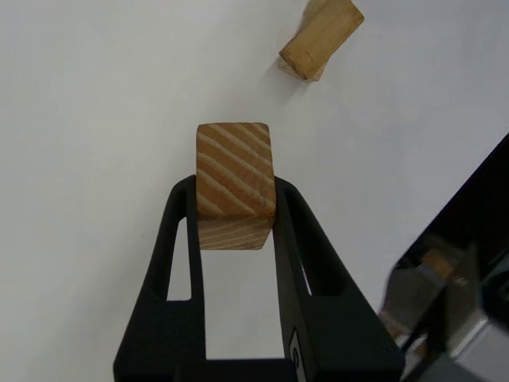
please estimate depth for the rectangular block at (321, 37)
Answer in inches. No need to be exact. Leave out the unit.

11

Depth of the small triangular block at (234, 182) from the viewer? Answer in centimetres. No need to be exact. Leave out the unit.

11

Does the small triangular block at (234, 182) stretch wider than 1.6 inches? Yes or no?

no

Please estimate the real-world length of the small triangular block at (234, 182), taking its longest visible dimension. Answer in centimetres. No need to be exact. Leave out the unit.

5

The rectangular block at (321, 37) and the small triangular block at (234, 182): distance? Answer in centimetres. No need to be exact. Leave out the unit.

22

